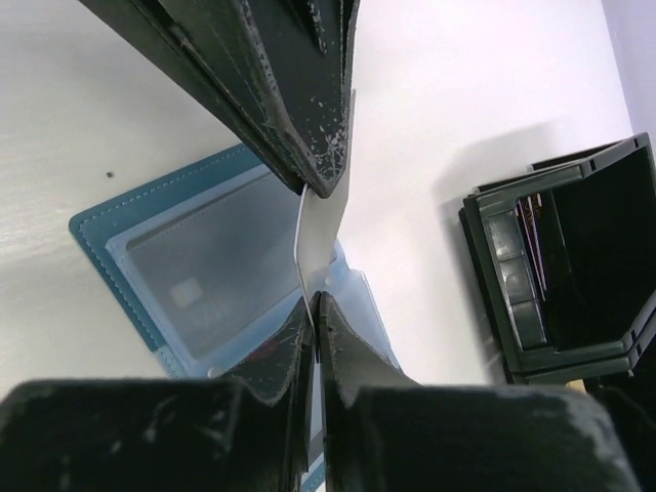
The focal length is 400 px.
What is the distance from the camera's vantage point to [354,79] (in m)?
0.237

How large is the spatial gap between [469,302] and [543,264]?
0.305ft

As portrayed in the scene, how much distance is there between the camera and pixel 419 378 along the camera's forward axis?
0.244m

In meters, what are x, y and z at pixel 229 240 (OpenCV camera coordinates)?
(-0.042, -0.004, 0.172)

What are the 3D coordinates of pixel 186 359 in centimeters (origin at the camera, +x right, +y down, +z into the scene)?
(-5.5, 4.3, 15.6)

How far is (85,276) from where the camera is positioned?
0.480 ft

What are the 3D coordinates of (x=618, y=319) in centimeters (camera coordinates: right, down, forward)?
(19.5, 4.7, 26.7)

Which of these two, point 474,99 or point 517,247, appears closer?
point 517,247

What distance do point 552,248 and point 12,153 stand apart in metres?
0.373

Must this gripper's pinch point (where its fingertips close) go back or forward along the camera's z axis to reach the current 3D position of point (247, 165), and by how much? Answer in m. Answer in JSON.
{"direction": "forward", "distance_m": 0.036}

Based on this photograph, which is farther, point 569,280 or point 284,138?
point 569,280

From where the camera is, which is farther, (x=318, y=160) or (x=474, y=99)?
(x=474, y=99)

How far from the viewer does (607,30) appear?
520 mm

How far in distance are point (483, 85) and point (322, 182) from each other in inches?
10.87

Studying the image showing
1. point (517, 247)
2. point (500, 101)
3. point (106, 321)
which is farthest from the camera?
point (500, 101)

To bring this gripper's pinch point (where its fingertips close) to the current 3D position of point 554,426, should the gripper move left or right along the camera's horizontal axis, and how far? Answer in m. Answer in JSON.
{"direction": "right", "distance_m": 0.022}

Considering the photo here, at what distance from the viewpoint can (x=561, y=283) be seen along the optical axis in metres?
0.350

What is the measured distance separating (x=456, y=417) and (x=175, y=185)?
0.158 metres

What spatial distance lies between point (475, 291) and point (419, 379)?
82 millimetres

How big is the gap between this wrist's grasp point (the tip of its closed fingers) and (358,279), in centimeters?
7.6

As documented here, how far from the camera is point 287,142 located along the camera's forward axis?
0.092 m

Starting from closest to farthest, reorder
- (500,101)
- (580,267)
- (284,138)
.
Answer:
(284,138) < (500,101) < (580,267)

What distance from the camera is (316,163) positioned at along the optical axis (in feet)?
0.330

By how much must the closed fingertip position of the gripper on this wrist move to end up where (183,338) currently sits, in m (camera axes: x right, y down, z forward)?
(-0.053, 0.015, 0.008)

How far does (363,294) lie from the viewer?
0.731 feet

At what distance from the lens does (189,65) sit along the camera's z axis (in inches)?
3.19

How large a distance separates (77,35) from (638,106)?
0.659m
